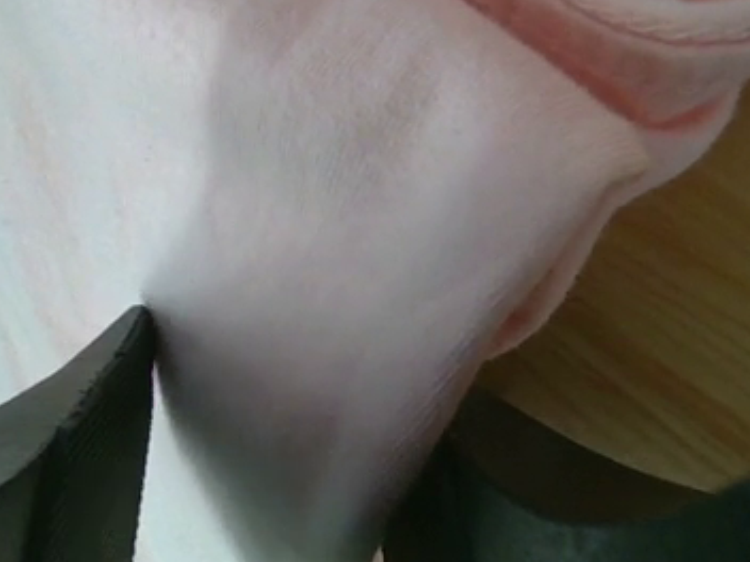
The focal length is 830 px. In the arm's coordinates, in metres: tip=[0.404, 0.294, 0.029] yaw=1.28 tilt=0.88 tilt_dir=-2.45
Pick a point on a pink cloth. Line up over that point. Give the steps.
Pink cloth: pixel (303, 22)
Going straight down, the gripper lands at: (257, 332)
Gap right in the image ≈ 0.024 m
Gap up in the image ≈ 0.060 m
Image right, in the arm's axes = (cos(yaw), sin(yaw)) = (cos(1.28), sin(1.28)) = (0.287, 0.958)
Image up, in the arm's axes = (-sin(yaw), cos(yaw)) = (-0.958, 0.287)
Move = gap right * image right + gap up * image up = 0.024 * (0.287, 0.958) + 0.060 * (-0.958, 0.287) = (-0.051, 0.040) m
Goal = tip + move = (0.404, 0.294) + (-0.051, 0.040) = (0.353, 0.334) m
Length of the move = sqrt((-0.051)^2 + 0.040^2) = 0.065 m
Lined up before moving (within 0.02 m)? 0.065 >= 0.02, so no
